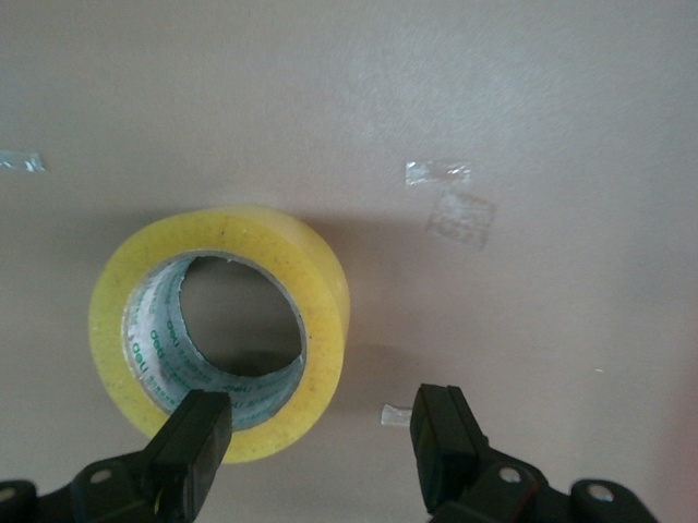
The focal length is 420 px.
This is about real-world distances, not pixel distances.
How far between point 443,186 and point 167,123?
13.5 centimetres

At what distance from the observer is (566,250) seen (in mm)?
204

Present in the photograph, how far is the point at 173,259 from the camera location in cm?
15.9

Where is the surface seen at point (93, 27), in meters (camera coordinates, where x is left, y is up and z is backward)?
(0.119, 0.109, -0.193)

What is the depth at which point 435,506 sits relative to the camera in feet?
0.405

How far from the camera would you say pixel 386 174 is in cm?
20.1

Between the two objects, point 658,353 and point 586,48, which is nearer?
point 586,48

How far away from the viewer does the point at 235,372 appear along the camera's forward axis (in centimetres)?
22.4

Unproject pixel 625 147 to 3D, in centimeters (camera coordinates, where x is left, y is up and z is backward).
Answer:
(-12.6, 5.3, -19.3)

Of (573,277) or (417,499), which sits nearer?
(573,277)

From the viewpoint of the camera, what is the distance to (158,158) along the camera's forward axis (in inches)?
8.03

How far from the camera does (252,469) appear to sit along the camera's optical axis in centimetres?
23.8

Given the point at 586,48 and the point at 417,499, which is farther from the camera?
the point at 417,499

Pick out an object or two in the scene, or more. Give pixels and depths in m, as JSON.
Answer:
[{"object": "tape", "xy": [262, 248], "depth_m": 0.152}]

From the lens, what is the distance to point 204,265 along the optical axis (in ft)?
0.699

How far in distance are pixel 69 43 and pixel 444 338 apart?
0.229m

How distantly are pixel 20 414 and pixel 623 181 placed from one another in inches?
13.42

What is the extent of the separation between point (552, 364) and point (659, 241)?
0.257ft
